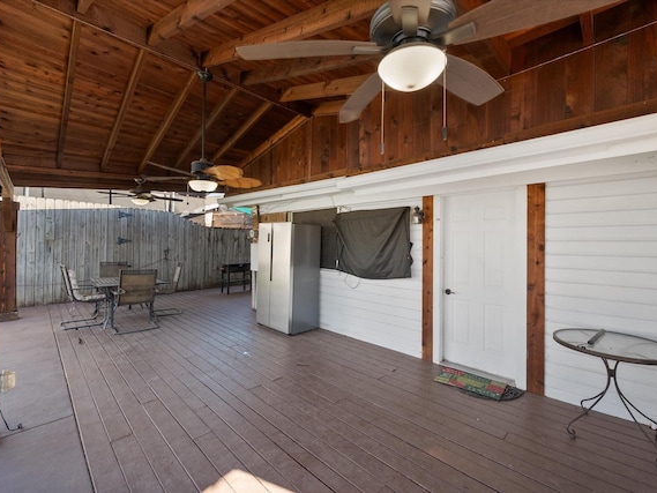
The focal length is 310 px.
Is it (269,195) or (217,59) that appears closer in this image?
(217,59)

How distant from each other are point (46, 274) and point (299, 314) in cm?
633

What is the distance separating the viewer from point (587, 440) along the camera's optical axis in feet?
7.43

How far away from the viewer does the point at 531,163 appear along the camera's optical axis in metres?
2.51

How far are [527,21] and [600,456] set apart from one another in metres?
2.80

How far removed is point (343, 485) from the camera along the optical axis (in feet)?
6.17

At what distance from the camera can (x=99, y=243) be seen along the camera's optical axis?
789 cm

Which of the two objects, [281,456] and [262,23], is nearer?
[281,456]

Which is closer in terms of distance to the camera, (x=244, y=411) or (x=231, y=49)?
(x=244, y=411)

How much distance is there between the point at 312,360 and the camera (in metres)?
3.87

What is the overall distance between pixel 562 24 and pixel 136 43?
3.96 metres

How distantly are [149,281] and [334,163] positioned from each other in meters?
3.67

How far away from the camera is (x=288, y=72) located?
3.59 metres

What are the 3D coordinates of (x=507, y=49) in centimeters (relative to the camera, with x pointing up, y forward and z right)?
(167, 255, 152)

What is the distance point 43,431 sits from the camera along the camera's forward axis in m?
2.49

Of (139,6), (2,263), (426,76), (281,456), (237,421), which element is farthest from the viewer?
(2,263)

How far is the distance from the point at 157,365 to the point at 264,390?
1542 mm

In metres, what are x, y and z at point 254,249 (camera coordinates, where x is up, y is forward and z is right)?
(-0.07, 6.78, -1.61)

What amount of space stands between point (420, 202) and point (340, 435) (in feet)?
9.23

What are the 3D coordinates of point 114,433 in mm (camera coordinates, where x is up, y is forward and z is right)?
(-1453, 2439, -1655)

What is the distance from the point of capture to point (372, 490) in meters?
1.83

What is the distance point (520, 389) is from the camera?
304 centimetres

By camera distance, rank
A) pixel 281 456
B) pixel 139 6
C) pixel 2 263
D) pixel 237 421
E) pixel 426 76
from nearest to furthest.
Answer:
pixel 426 76 → pixel 281 456 → pixel 237 421 → pixel 139 6 → pixel 2 263
